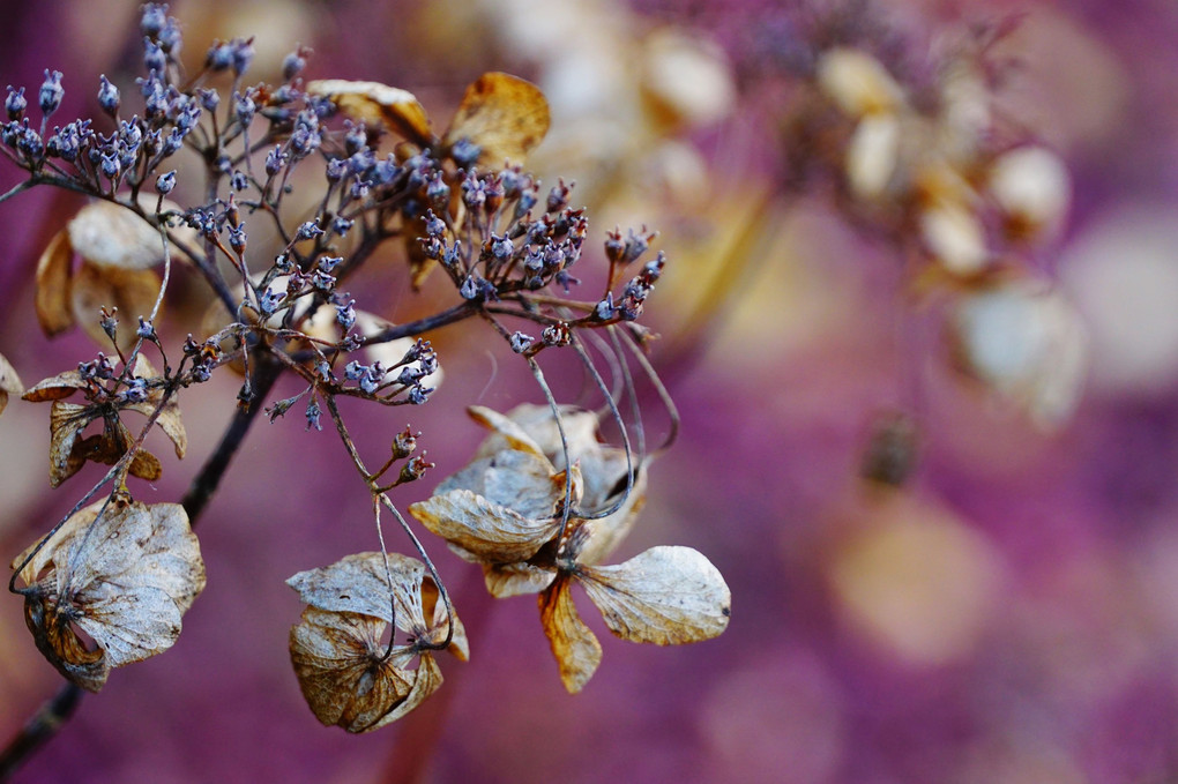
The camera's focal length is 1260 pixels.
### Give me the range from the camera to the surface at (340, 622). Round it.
14cm.

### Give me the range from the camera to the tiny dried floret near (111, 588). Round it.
13cm.

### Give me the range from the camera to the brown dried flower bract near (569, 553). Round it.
14cm.

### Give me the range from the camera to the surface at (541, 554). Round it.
15cm.

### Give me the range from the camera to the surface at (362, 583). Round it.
14cm.

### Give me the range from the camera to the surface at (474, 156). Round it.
16cm.

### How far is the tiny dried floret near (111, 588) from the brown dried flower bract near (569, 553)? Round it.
5cm.

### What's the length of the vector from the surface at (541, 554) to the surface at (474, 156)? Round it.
5cm.

